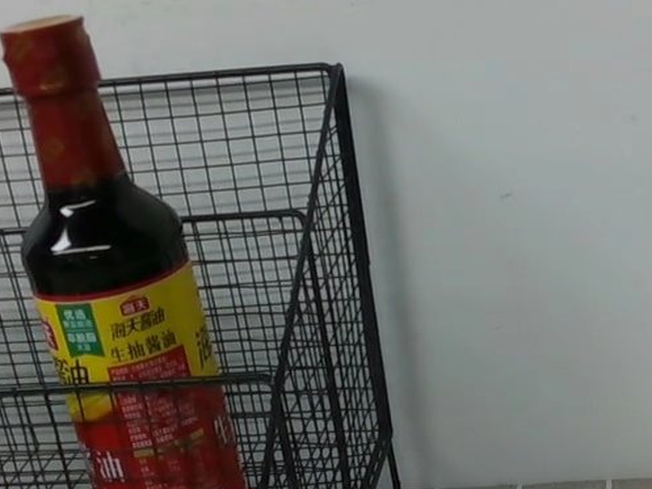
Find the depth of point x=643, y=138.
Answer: The depth of point x=643, y=138 is 0.560 m.
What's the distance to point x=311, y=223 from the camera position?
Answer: From the lens, point x=311, y=223 is about 0.522 m away.
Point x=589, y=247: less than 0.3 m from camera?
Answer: No.
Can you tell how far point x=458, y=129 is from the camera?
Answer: Point x=458, y=129 has a depth from the camera of 0.578 m.
